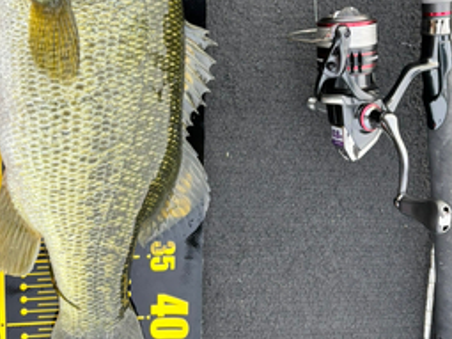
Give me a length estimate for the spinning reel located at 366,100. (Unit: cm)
19.3 centimeters
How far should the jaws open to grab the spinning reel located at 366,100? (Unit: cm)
10.3 centimeters
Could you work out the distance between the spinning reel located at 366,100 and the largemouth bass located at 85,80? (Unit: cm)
23.6 centimeters
